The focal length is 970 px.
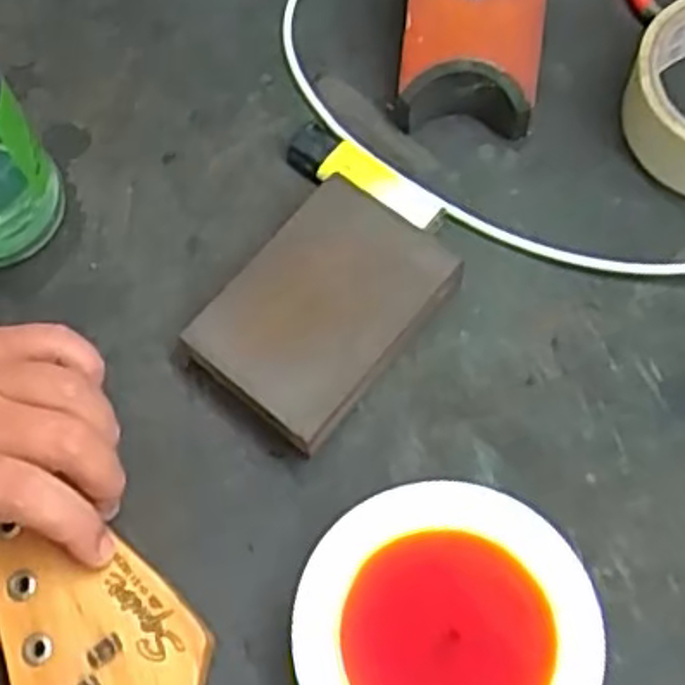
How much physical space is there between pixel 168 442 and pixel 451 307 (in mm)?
133

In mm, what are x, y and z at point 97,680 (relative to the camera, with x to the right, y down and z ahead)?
(-87, 120, 350)

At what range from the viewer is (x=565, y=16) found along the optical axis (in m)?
0.466

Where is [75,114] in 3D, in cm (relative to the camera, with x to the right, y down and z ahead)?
(-13.1, -11.1, 46.2)

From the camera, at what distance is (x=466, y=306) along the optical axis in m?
0.417

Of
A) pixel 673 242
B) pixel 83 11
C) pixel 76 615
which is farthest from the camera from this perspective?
pixel 83 11

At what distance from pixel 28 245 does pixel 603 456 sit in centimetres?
26.6

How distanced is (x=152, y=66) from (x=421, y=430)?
0.227 meters

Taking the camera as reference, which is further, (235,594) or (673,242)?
(673,242)

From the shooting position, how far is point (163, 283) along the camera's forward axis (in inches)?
16.92

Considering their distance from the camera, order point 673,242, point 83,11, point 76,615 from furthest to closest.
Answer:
point 83,11, point 673,242, point 76,615

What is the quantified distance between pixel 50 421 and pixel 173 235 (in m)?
0.117

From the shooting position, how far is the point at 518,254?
16.79 inches

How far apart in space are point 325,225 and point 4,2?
0.733ft

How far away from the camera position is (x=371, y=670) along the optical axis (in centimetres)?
36.1

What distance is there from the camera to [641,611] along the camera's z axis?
37.0cm

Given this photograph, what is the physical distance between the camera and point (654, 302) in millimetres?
412

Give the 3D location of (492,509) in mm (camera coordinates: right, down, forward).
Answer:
(55, 61, 361)

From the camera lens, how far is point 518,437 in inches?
15.54

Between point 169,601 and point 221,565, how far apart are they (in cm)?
3.1

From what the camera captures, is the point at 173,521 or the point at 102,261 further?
the point at 102,261

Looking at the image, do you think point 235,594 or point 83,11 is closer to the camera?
point 235,594

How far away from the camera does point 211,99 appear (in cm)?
45.8
